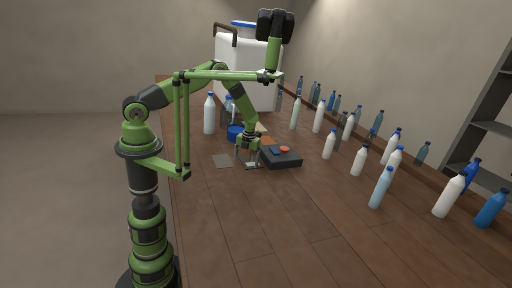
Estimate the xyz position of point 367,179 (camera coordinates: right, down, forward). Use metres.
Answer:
(0.583, 0.186, 1.281)

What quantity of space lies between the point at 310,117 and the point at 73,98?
3044 millimetres

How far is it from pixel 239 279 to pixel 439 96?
196.6 cm

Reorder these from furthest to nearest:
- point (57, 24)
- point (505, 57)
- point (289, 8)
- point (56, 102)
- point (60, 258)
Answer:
1. point (289, 8)
2. point (56, 102)
3. point (57, 24)
4. point (60, 258)
5. point (505, 57)

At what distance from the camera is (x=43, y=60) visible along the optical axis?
286.3 centimetres

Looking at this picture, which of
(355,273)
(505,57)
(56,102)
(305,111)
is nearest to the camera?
(355,273)

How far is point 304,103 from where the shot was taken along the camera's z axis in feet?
7.523

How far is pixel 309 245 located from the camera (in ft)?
2.804

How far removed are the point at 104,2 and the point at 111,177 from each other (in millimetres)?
2078

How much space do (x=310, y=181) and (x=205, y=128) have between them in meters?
0.702

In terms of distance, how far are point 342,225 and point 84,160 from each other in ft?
7.971

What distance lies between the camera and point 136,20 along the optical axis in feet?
9.864

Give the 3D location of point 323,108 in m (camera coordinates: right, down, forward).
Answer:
(0.454, -0.239, 1.648)

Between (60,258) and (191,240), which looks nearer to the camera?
(191,240)

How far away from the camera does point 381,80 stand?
2.293 m

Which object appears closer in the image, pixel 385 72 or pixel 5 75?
pixel 385 72

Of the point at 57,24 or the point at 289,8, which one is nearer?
the point at 57,24

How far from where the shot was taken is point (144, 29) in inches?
121.28

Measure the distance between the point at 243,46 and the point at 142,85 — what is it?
2.292m

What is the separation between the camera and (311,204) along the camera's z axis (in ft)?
3.442

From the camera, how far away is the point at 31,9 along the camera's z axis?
8.610 feet

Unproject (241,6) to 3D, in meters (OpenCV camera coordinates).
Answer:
(-0.199, -1.888, 3.363)

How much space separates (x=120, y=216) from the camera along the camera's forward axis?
180.7cm
